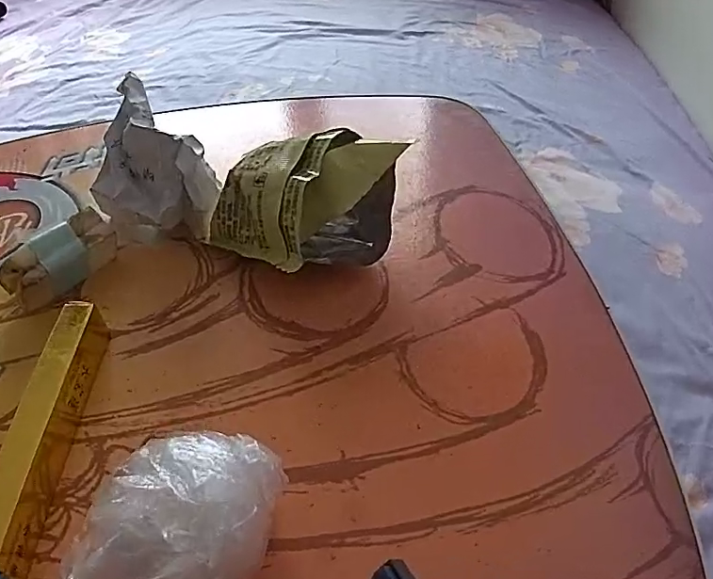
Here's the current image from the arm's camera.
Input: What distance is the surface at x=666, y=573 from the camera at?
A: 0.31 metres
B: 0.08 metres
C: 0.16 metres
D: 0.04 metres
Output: C
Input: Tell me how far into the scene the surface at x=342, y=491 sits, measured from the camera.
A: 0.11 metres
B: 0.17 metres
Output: B
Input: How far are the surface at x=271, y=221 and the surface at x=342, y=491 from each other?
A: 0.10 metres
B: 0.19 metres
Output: A
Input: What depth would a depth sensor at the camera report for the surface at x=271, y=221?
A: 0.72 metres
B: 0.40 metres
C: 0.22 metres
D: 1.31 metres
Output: C
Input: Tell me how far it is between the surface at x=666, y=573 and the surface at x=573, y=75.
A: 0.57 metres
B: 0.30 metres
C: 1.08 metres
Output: C
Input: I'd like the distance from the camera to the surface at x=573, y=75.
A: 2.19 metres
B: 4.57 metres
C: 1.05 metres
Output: C
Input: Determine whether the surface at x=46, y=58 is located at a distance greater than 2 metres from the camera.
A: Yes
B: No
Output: B
